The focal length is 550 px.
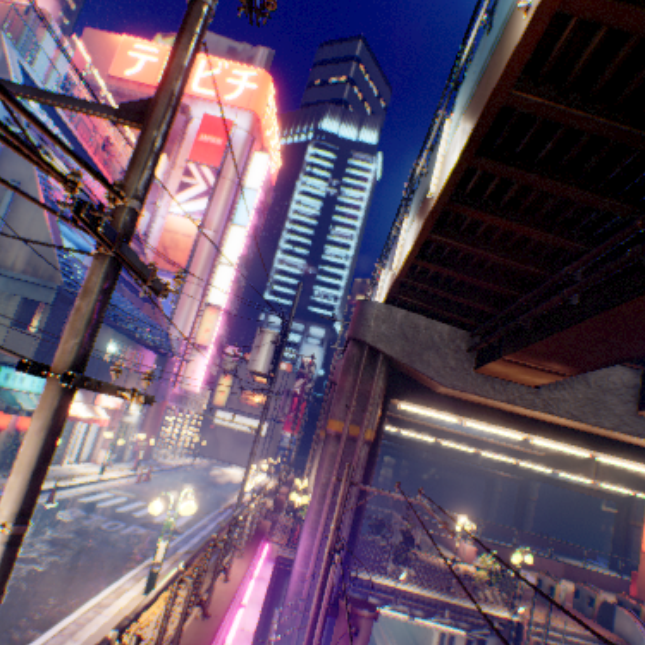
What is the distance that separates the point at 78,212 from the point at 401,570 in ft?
69.8

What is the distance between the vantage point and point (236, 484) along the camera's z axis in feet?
140

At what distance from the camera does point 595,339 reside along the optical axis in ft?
39.3

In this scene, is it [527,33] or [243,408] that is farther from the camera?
[243,408]

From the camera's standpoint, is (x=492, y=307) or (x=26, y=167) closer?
(x=492, y=307)

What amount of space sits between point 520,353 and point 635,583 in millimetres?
20973

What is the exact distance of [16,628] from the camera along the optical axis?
9.70 m

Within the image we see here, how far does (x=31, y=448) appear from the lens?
11.8 feet

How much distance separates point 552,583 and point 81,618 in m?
20.2

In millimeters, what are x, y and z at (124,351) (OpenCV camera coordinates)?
(-11431, 1643, 31765)

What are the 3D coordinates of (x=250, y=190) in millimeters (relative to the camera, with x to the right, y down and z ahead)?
(-6052, -11118, 45791)

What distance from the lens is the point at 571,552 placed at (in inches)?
2298

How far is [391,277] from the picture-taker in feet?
57.5

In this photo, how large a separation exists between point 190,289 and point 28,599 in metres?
32.3

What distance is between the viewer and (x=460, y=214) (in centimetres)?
1118

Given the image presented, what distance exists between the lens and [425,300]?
58.5 ft

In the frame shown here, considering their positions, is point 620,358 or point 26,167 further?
point 26,167

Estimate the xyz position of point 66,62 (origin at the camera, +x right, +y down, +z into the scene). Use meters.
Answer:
(-12.99, -13.19, 27.69)

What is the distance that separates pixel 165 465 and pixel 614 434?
3141 cm

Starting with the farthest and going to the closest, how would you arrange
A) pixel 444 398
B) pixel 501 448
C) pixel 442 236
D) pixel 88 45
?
pixel 88 45
pixel 501 448
pixel 444 398
pixel 442 236

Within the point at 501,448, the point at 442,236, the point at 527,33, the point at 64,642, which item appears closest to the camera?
the point at 527,33

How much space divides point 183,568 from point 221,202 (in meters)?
39.3

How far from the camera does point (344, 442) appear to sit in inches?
705
